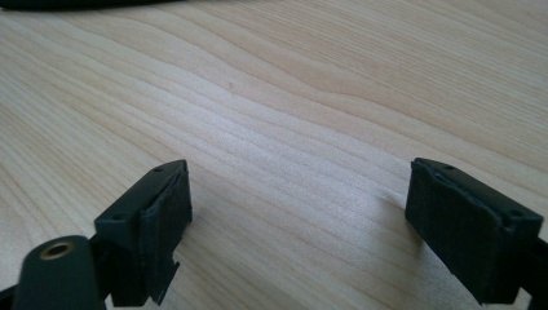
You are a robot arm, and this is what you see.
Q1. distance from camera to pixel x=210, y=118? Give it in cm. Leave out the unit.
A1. 12.5

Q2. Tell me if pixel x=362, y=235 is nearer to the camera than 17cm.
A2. Yes.

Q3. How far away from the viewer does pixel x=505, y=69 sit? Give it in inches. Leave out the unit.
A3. 5.5

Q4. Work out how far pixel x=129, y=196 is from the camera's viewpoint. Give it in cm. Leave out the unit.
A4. 6.4

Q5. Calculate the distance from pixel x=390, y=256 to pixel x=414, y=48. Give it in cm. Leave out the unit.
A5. 11.0

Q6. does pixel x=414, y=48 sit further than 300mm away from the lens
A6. No.

